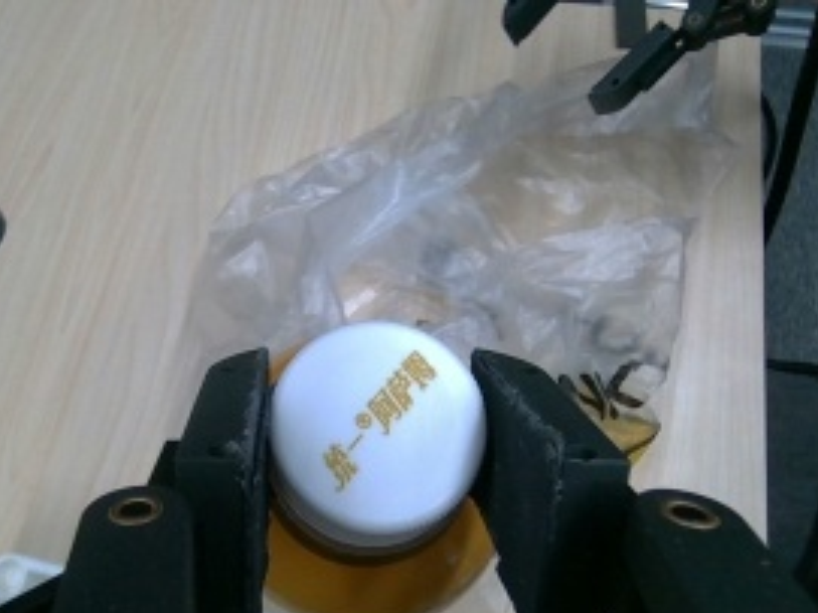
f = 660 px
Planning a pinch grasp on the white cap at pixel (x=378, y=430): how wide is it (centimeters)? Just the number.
2.9
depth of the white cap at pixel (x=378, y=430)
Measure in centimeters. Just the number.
8.8
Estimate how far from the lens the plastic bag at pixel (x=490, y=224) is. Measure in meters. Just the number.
0.406
